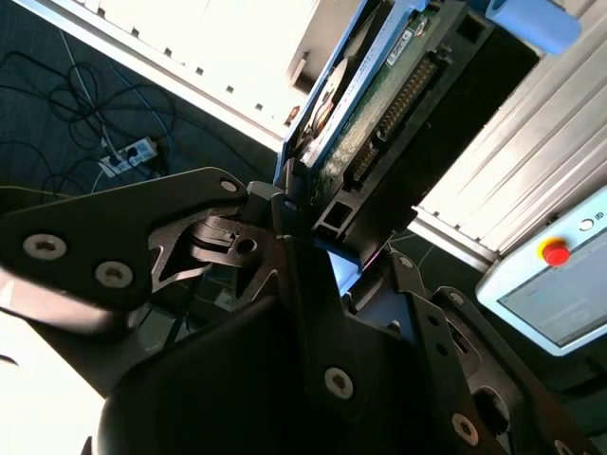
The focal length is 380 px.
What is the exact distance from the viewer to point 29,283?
6.0cm

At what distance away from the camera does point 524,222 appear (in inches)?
20.56

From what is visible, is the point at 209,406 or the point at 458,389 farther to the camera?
the point at 458,389

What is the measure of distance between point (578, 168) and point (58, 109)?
1532 millimetres

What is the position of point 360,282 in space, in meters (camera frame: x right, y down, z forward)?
(0.021, 0.020, 0.132)

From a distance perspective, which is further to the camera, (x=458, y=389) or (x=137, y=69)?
(x=137, y=69)

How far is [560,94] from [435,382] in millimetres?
481

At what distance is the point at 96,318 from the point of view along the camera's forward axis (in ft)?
0.209

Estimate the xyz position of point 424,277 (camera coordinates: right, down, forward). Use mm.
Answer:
(548, 233, 1681)

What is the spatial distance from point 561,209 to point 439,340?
52.7 centimetres

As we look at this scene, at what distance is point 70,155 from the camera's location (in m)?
1.418

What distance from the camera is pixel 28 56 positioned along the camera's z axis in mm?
1239

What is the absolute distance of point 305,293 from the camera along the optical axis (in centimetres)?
8.3

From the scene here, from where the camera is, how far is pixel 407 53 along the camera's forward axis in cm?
10.1

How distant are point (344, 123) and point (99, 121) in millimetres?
1468

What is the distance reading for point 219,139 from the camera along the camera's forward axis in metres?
1.366

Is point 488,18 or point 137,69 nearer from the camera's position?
point 488,18

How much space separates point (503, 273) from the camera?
0.529 m

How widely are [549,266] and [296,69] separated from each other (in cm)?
43.5

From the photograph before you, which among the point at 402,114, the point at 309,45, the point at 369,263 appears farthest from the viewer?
the point at 309,45

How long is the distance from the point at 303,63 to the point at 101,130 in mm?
1233

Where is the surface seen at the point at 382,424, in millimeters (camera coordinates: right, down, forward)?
(15, 37, 70)

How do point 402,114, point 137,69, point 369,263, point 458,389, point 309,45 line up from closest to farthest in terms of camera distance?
point 458,389 < point 402,114 < point 369,263 < point 309,45 < point 137,69
